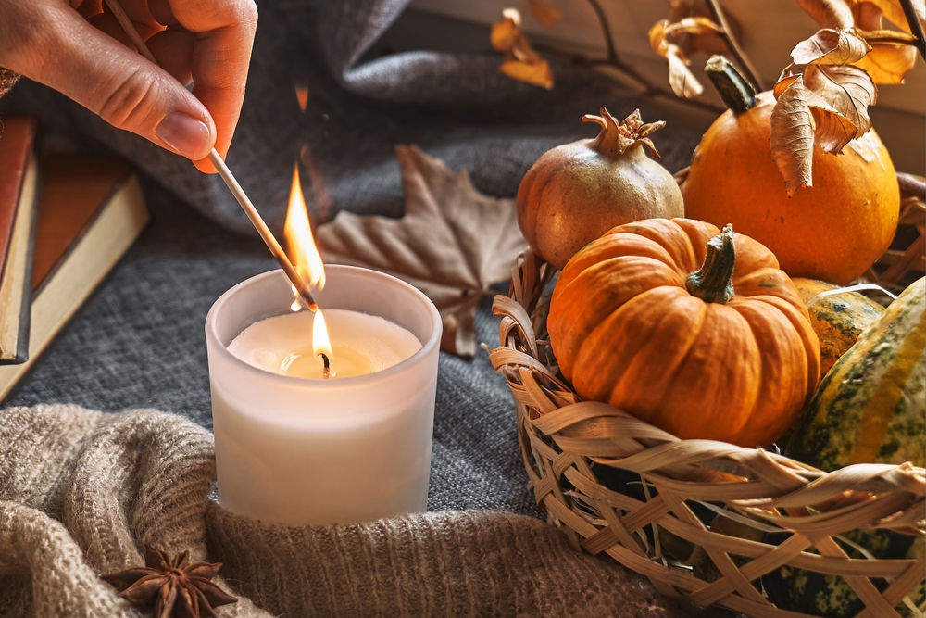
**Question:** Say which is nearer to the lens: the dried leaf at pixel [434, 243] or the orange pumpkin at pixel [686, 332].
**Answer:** the orange pumpkin

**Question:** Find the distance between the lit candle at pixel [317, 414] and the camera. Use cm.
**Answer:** 40.0 centimetres

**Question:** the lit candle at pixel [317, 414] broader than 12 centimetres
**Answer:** no

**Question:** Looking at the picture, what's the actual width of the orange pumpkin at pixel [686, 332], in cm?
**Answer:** 8.7 centimetres

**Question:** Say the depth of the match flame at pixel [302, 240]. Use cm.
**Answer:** 44.1 centimetres

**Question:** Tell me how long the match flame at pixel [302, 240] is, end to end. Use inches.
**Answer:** 1.9 inches

